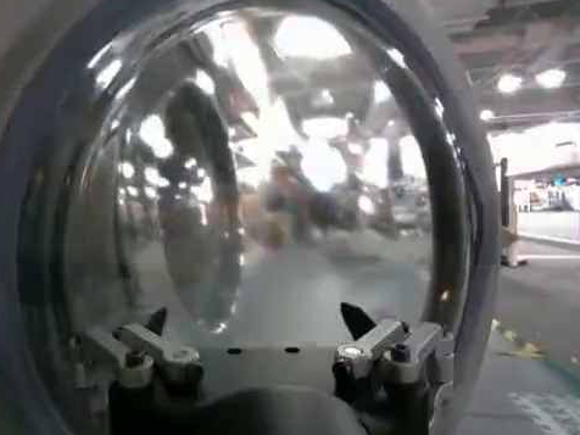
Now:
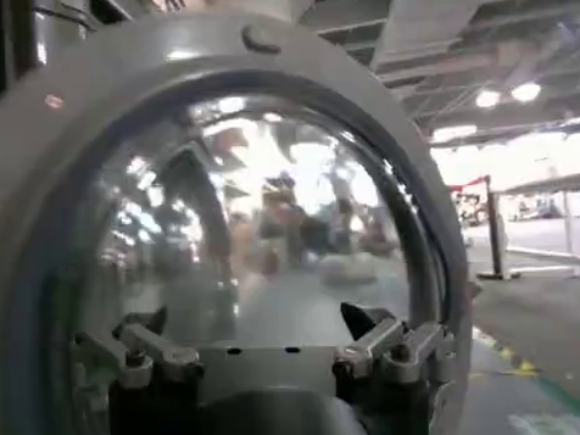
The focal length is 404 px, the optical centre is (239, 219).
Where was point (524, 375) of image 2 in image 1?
[528, 357]
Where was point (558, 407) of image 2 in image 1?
[561, 388]
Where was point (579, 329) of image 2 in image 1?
out of view
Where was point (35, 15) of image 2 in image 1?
out of view
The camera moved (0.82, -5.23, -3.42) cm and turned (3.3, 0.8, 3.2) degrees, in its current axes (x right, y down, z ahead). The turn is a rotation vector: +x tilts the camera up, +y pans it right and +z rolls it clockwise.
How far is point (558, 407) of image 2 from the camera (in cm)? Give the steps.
Match in image 1: (561, 388)
Lens distortion: small
Corrected for the turn = (561, 388) rotated by (-3.3, -0.8, -3.2) degrees = (569, 395)
Shift in y = 395 - 407 = -12 px
Pixels from centre = 395 - 219 = 176 px
Depth = (focal length · move down - pixels from centre · move ahead) / shift = (404 · (-5.23) - 176 · (-3.42)) / (-12) = (-2112.92 - (-601.92)) / (-12) = -1511 / (-12) = 125.9 cm
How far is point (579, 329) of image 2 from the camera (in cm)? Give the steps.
Match in image 1: out of view, so can't triangulate
Estimated depth ≈ 203.4 cm
